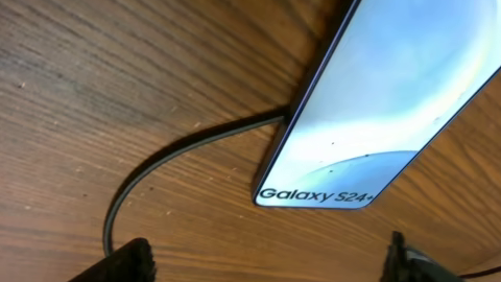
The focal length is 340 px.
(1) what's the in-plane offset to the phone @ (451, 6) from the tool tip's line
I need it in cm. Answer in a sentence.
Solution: The sideways and vertical offset from the gripper's axis to the phone is 5.8 centimeters to the right and 6.2 centimeters up.
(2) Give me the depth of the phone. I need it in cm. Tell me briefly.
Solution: The phone appears at a camera distance of 11.0 centimeters.
